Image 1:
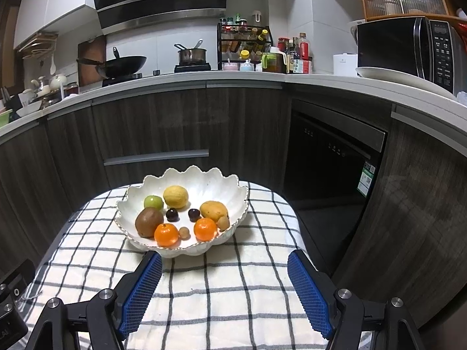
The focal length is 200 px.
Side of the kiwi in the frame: left.
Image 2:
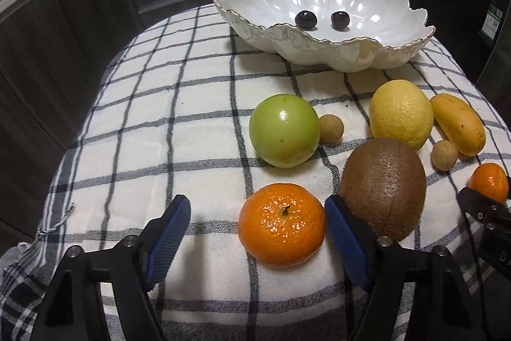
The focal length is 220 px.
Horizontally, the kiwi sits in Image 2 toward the right.
